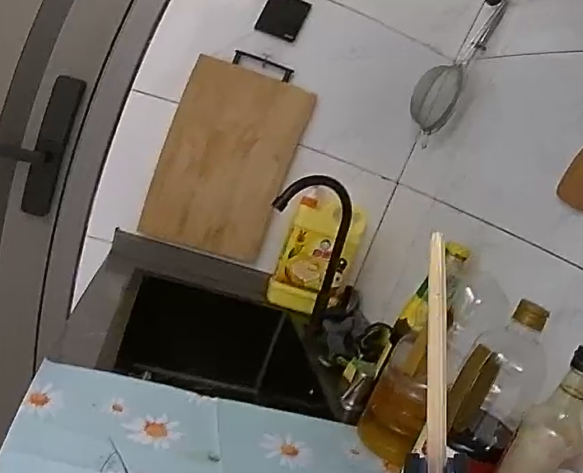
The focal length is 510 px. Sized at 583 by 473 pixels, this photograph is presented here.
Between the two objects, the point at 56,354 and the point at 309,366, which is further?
the point at 309,366

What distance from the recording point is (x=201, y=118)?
38.33 inches

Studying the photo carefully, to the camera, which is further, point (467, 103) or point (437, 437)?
point (467, 103)

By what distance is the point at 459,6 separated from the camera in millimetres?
994

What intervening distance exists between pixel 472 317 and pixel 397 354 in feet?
0.355

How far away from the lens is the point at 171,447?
18.91 inches

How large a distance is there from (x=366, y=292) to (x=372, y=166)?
26.7 centimetres

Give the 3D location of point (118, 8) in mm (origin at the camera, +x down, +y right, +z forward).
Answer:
(-468, -377, 924)

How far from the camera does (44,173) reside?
968mm

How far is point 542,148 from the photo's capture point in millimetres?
642

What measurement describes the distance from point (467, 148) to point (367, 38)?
0.336 metres

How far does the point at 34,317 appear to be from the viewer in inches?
41.07

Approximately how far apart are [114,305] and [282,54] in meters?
0.564

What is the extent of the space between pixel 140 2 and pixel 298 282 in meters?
0.669

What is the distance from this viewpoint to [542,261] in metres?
0.567

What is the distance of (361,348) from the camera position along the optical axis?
81.3 cm

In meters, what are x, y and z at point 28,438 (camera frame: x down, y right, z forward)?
(0.167, -0.263, 0.412)

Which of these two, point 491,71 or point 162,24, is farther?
point 162,24

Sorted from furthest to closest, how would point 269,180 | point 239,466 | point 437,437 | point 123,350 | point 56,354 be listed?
point 269,180 → point 123,350 → point 56,354 → point 239,466 → point 437,437

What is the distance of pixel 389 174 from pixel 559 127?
1.582ft

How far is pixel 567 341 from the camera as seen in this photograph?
1.578ft

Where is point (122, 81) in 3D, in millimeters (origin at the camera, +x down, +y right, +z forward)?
(-318, -353, 957)

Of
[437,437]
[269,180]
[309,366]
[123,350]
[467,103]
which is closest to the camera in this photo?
[437,437]
